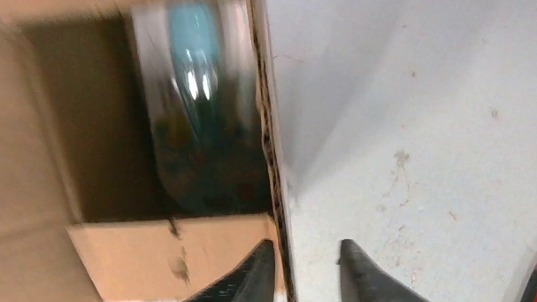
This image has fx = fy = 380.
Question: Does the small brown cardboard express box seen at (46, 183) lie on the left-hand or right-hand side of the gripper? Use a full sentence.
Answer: To reach the small brown cardboard express box, the hand has to go left.

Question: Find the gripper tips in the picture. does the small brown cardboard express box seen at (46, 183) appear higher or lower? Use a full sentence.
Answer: The small brown cardboard express box seen at (46, 183) is higher in the picture.

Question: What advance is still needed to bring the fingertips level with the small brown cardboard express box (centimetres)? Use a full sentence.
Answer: The forward offset of the small brown cardboard express box from the gripper's fingertips along the approach axis is 2.9 cm.

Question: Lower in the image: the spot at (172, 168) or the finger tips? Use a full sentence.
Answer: The finger tips are lower in the image.

